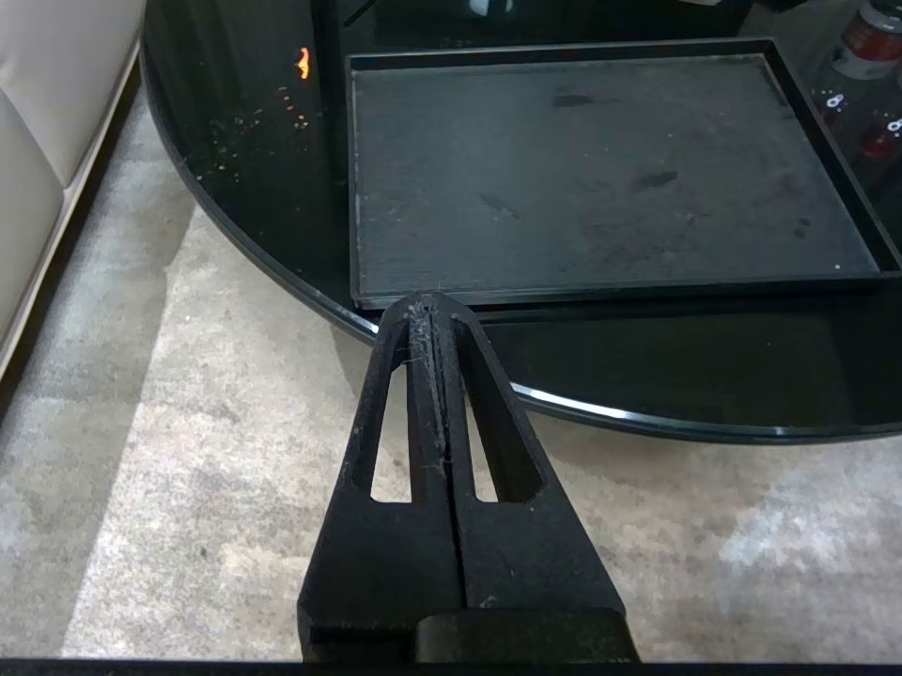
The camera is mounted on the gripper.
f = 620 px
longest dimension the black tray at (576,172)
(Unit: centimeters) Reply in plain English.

In the real world, the longest dimension of the black tray at (576,172) is about 36.1 centimeters.

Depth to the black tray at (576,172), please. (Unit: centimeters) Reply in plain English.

The camera sees the black tray at (576,172) at a depth of 45.9 centimeters.

